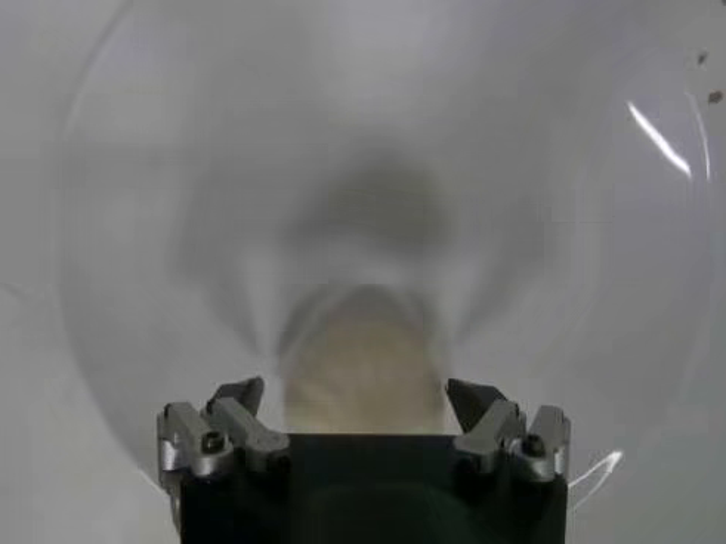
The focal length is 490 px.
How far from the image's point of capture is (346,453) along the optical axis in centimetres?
15.4

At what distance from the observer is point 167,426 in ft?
0.537

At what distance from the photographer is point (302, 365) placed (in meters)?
0.249

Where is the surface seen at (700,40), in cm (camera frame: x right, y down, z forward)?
(17.8, -12.3, 26.7)

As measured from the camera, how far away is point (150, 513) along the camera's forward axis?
0.819 feet

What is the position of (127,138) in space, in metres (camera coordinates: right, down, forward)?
(-0.110, -0.062, 0.219)

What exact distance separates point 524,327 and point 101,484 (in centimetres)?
24.0

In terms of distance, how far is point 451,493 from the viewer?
0.139 meters

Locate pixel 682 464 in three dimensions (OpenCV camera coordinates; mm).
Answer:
(184, 112, 289)

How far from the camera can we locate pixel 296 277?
247 millimetres

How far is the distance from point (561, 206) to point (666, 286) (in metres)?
0.070

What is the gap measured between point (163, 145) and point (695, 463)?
34.2cm

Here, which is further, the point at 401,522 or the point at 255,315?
the point at 255,315

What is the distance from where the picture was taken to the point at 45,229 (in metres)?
0.231

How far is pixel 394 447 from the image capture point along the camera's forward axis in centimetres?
15.9

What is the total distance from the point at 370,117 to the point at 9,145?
0.586 ft

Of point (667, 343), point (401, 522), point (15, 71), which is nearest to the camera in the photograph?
point (401, 522)

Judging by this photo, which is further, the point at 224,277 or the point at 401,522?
the point at 224,277

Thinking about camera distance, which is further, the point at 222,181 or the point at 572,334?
the point at 572,334

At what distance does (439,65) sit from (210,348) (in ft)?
0.602

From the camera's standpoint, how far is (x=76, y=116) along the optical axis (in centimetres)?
20.7

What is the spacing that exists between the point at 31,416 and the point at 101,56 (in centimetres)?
18.1

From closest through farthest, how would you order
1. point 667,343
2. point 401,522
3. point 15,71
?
point 401,522, point 15,71, point 667,343
